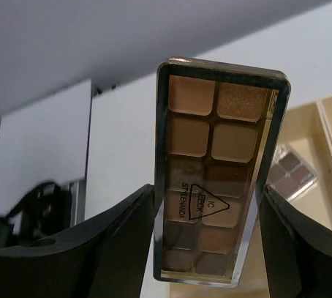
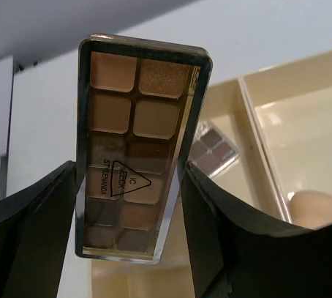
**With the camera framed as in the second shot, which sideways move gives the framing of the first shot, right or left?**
Left

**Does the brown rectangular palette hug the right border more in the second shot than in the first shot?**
No

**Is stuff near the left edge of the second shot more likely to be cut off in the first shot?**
No

